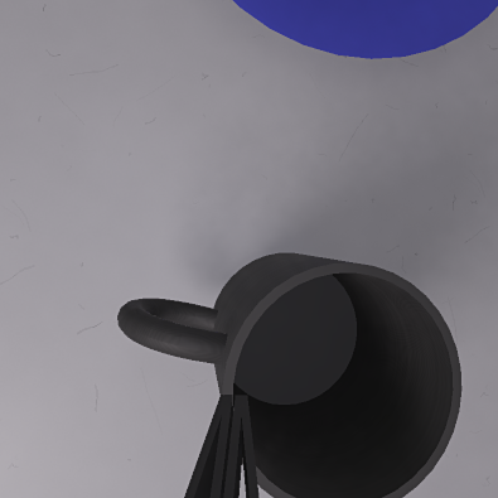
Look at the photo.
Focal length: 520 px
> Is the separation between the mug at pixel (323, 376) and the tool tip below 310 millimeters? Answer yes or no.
yes
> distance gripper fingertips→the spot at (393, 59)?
about 206 millimeters
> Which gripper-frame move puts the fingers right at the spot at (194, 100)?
32 millimeters left; 37 millimeters up; 158 millimeters forward
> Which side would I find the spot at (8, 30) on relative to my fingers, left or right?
left
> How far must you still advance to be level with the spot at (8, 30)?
about 158 millimeters
